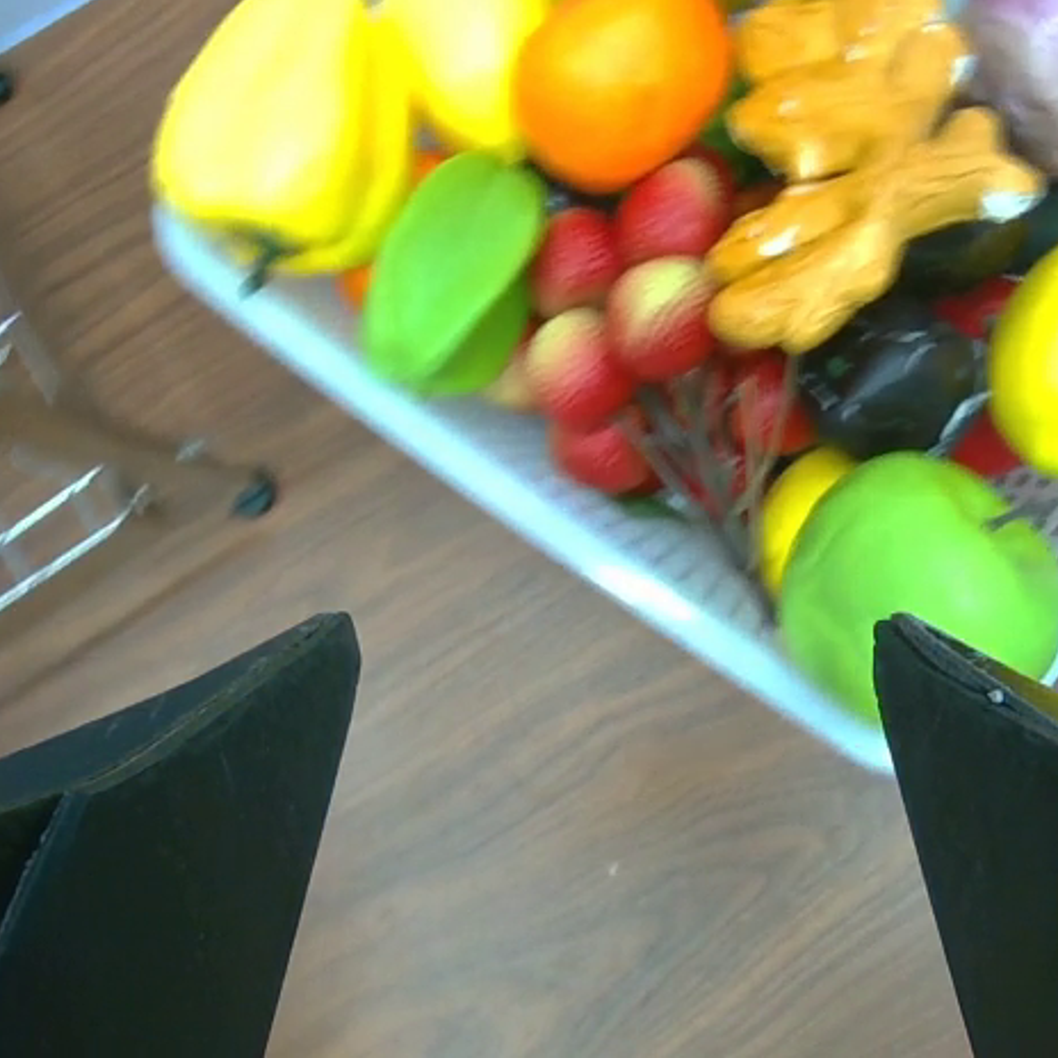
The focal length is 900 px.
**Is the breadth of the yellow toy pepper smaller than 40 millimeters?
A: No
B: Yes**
A

